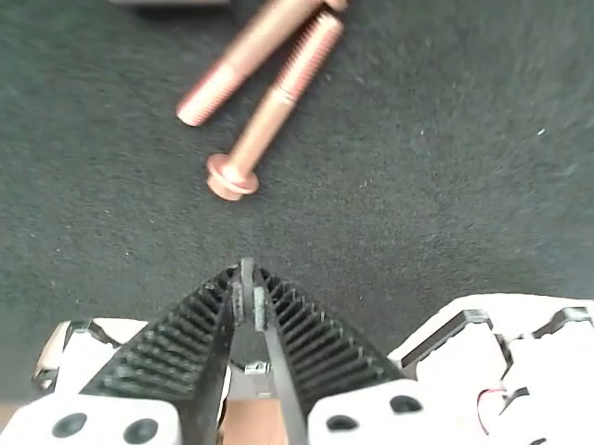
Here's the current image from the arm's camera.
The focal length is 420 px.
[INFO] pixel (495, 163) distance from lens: 16.1 centimetres
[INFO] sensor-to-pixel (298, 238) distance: 18.7 centimetres
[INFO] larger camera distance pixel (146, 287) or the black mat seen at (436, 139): pixel (146, 287)
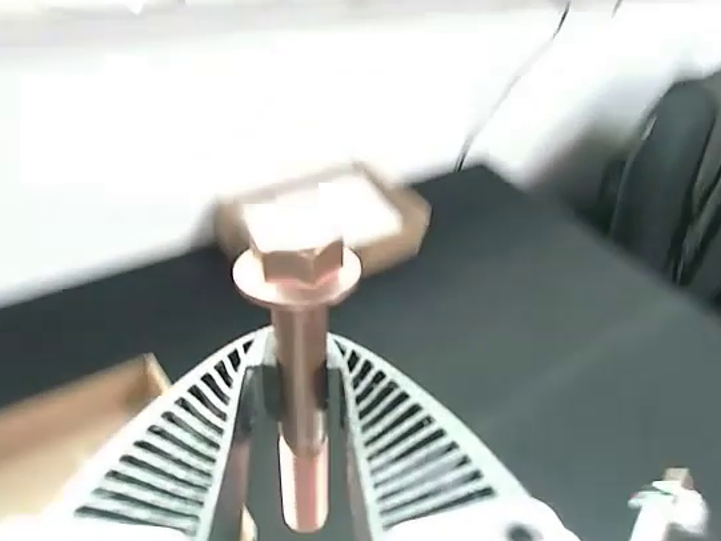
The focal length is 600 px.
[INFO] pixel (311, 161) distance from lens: 76.7 centimetres
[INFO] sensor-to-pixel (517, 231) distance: 88.2 centimetres
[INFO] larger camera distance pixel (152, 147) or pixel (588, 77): pixel (588, 77)
